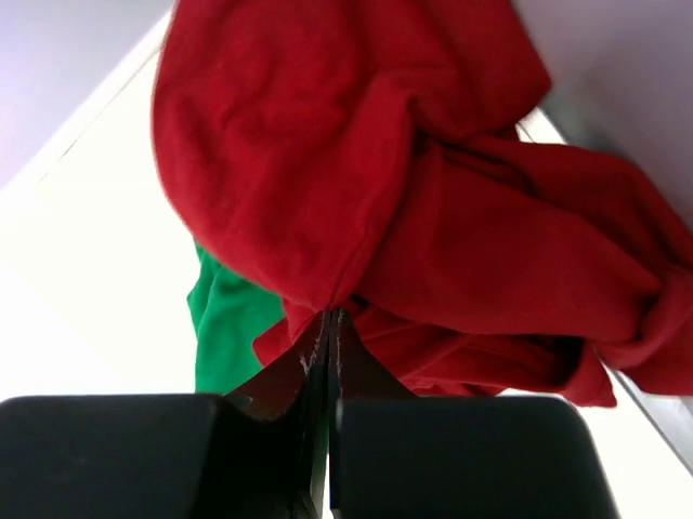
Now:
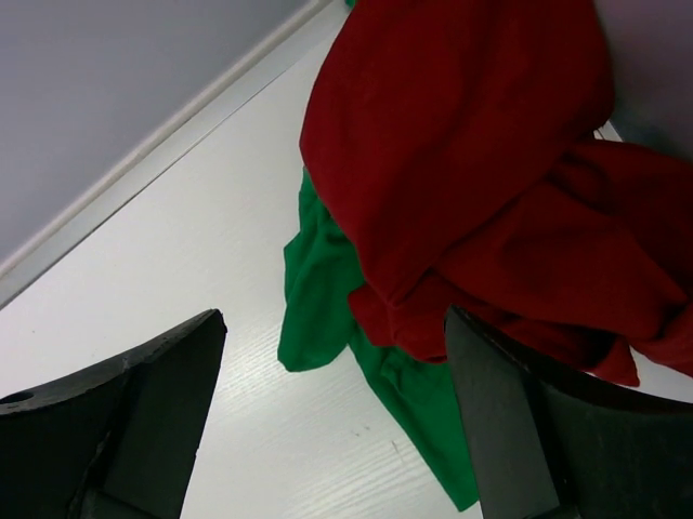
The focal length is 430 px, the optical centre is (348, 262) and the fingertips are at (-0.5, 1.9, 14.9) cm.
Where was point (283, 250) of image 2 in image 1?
[186, 300]
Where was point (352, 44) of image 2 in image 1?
[186, 46]
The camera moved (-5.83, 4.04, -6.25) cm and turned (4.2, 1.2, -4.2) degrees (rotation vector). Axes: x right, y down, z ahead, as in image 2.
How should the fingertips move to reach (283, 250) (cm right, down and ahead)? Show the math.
In image 1: (186, 300)
Lens distortion: small
With the camera's turn undone = (186, 300) rotated by (-4.2, -1.2, 4.2) degrees = (171, 320)
Disparity in x = 171 - 283 = -112 px
Pixels from centre = 171 - 348 = -177 px
Depth = (focal length * move right - pixels from centre * move ahead) / disparity = (430 * (-5.83) - (-177) * (-6.25)) / (-112) = (-2506.9 - 1106.25) / (-112) = -3613.15 / (-112) = 32.3 cm
Right of the camera = (x - centre x) * depth / focal length = (283 - 348) * 32.3 / 430 = -4.9 cm
Down from the camera = (y - centre y) * depth / focal length = (250 - 262) * 32.3 / 430 = -0.9 cm
Offset = (right, down, depth) - fingertips = (-4.9, -0.9, 32.3) - (-0.5, 1.9, 14.9) = (-4.4, -2.8, 17.4) cm
Is that point where the fingertips would close? no
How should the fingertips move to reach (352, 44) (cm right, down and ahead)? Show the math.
In image 1: (186, 46)
Lens distortion: small
With the camera's turn undone = (186, 46) rotated by (-4.2, -1.2, 4.2) degrees = (196, 72)
Disparity in x = 196 - 352 = -156 px
Pixels from centre = 196 - 348 = -152 px
Depth = (focal length * move right - pixels from centre * move ahead) / disparity = (430 * (-5.83) - (-152) * (-6.25)) / (-156) = (-2506.9 - 950) / (-156) = -3456.9 / (-156) = 22.2 cm
Right of the camera = (x - centre x) * depth / focal length = (352 - 348) * 22.2 / 430 = 0.2 cm
Down from the camera = (y - centre y) * depth / focal length = (44 - 262) * 22.2 / 430 = -11.3 cm
Offset = (right, down, depth) - fingertips = (0.2, -11.3, 22.2) - (-0.5, 1.9, 14.9) = (0.7, -13.2, 7.3) cm
Is that point where the fingertips would close? no
